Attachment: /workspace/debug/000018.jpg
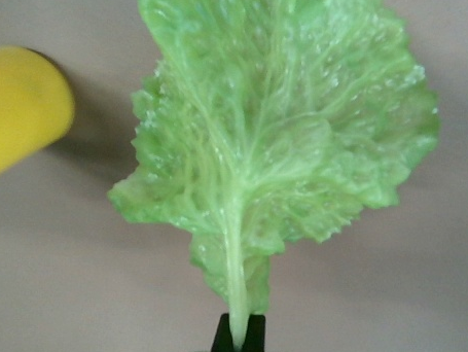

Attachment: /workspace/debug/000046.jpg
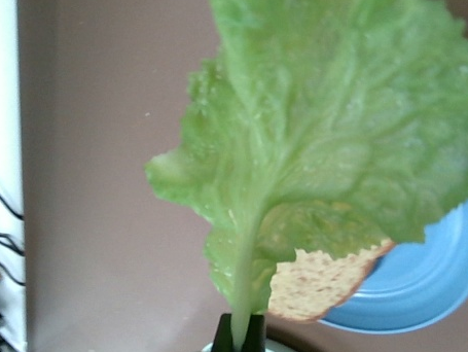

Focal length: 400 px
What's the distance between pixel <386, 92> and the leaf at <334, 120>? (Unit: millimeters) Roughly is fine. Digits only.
18
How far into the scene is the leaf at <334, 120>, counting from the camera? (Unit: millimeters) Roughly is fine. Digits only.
121
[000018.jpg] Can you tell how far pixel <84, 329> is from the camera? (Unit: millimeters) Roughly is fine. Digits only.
262
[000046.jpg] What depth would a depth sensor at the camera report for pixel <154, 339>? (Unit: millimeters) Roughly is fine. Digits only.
560
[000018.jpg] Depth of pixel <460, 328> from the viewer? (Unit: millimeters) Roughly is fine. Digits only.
225
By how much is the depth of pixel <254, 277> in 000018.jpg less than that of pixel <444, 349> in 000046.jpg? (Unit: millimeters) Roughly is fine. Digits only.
129
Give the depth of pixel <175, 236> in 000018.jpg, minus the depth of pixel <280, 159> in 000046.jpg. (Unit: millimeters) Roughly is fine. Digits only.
100
